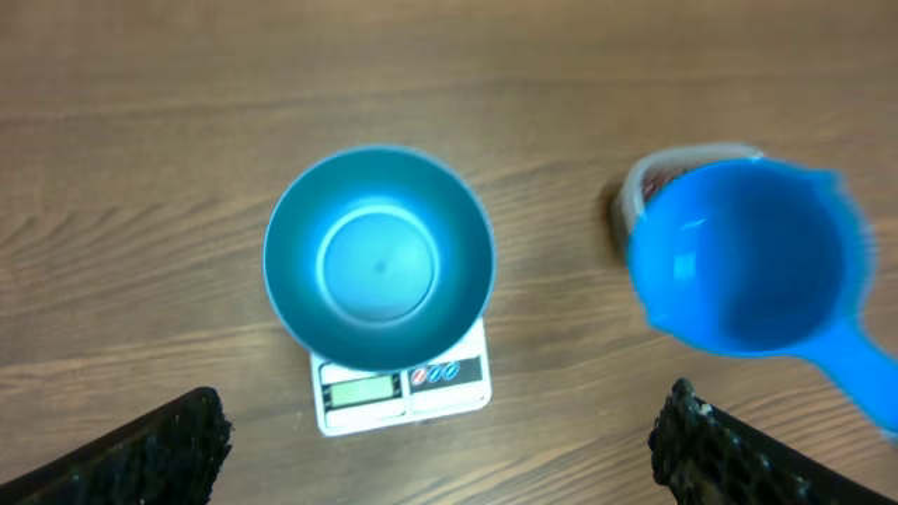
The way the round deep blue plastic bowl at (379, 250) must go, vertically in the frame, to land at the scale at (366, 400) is down.
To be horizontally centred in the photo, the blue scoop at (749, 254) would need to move left.
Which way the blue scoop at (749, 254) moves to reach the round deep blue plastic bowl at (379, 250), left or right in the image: left.
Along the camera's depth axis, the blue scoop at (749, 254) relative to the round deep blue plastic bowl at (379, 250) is closer.
